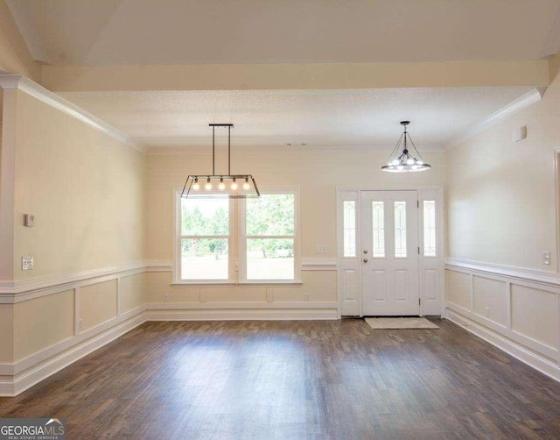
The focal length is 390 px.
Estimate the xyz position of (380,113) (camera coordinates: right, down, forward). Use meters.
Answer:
(1.18, -1.26, 4.60)

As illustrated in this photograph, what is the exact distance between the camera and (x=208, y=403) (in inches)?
126

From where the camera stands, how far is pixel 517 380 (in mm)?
3666

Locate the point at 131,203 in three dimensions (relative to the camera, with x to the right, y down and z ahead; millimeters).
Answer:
(-2260, -247, 5934)

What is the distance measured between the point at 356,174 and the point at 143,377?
435 cm

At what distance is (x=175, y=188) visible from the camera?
255 inches

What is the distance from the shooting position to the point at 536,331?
3.99 metres

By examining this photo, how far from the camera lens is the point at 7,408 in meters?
3.11

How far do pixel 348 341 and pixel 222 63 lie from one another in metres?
3.62

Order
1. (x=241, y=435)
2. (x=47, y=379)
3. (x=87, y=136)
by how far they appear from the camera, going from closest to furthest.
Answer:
(x=241, y=435) → (x=47, y=379) → (x=87, y=136)

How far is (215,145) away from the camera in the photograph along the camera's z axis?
6.32 m

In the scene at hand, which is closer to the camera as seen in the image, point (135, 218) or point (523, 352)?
point (523, 352)

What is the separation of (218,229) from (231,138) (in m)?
1.55

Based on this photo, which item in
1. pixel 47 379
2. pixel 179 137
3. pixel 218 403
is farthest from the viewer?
pixel 179 137

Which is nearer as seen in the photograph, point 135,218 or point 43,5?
point 43,5

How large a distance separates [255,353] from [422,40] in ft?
12.1

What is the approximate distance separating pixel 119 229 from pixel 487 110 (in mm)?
4987

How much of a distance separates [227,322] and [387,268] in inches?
107

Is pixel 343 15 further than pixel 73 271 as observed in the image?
No

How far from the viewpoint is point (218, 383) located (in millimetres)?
3635

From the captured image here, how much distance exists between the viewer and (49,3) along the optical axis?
3355 millimetres

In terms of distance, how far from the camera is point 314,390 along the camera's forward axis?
3.45m

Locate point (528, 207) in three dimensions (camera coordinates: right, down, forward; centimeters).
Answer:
(264, -13, 412)
